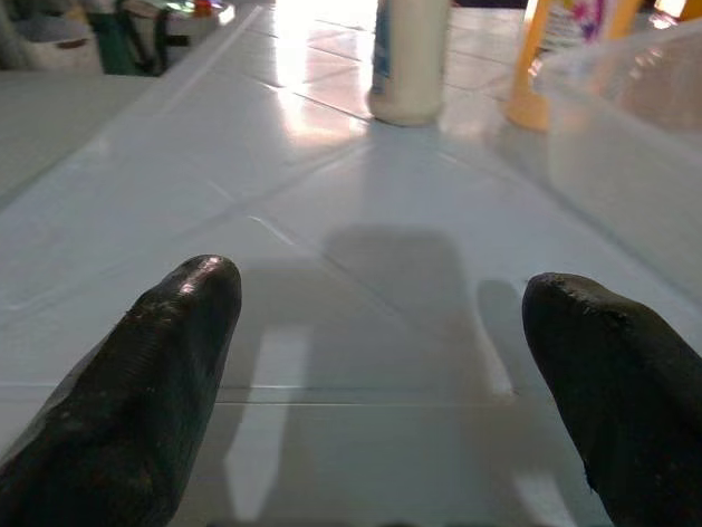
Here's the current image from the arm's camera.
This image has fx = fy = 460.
shallower of the point at x=294, y=164 and the point at x=636, y=419:
The point at x=636, y=419.
depth at the point at x=357, y=108:
311 mm.
more distant: the point at x=337, y=88 or the point at x=337, y=267:
The point at x=337, y=88.
Distance (the point at x=337, y=88, the point at x=294, y=164):
137 mm.
